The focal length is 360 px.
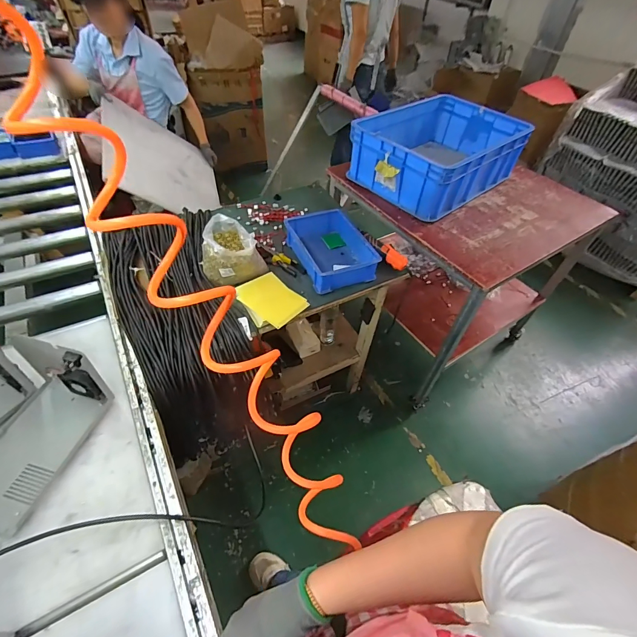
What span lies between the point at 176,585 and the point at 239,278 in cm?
71.5

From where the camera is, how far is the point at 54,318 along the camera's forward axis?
1.250 m

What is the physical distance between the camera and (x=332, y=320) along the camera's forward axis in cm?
138.5

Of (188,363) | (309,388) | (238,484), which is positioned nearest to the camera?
(188,363)

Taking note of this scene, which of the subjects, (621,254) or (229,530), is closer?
(229,530)

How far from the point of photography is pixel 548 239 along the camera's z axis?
3.825ft

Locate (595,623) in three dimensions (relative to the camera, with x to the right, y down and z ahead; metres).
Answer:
(0.123, 0.136, 0.159)

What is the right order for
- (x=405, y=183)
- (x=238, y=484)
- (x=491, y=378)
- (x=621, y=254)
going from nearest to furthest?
(x=405, y=183) → (x=238, y=484) → (x=491, y=378) → (x=621, y=254)

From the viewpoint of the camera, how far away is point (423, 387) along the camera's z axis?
150.3cm

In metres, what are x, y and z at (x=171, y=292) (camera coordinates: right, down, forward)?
(-0.415, -0.073, 1.009)

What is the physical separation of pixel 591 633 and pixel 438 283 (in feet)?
5.240

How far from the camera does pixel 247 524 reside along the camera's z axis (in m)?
1.304

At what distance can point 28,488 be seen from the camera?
0.650 m

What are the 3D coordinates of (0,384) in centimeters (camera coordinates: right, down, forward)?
(-68.7, 14.3, 77.1)

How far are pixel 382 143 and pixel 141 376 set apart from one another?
100.8 centimetres

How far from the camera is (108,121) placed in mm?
1577

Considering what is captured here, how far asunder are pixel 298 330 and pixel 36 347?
2.717ft

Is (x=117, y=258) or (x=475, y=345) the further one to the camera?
(x=475, y=345)

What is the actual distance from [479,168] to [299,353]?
0.911 meters

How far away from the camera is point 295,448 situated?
4.887 ft

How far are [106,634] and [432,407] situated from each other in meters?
1.407

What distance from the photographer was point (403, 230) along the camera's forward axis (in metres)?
1.196

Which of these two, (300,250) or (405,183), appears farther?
(405,183)
